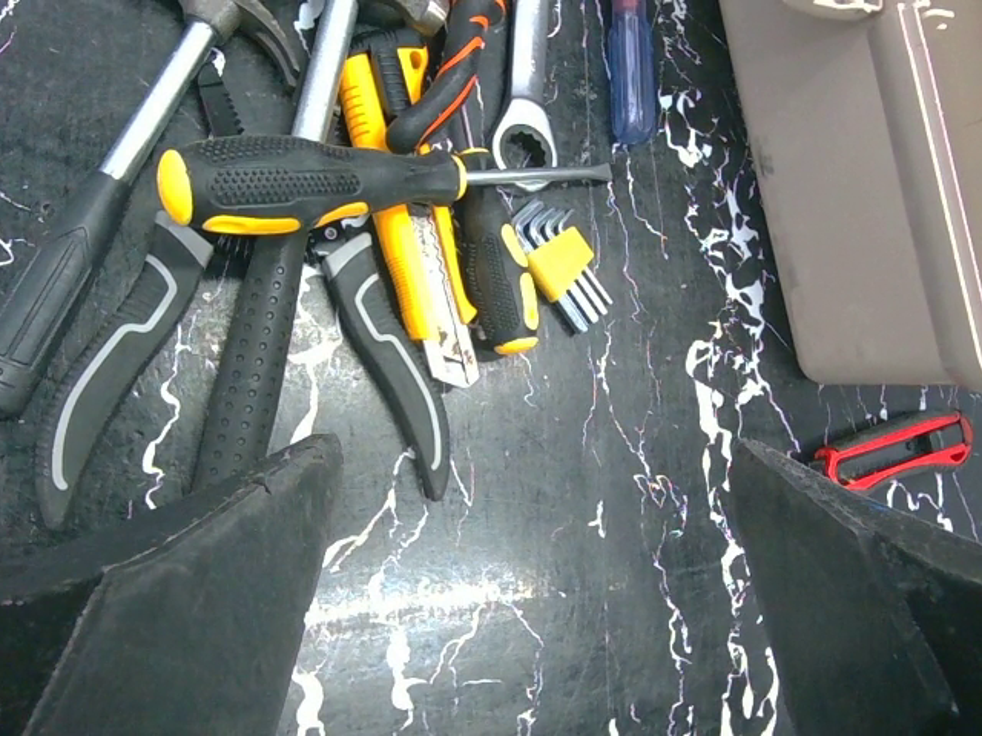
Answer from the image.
In this image, the yellow-black screwdriver at (306, 180) sits on the gripper's left.
The forward offset of the silver wrench at (522, 91) from the gripper's fingertips along the gripper's axis is 20 centimetres.
Distance from the fingertips to the yellow knife at (411, 261): 13 centimetres.
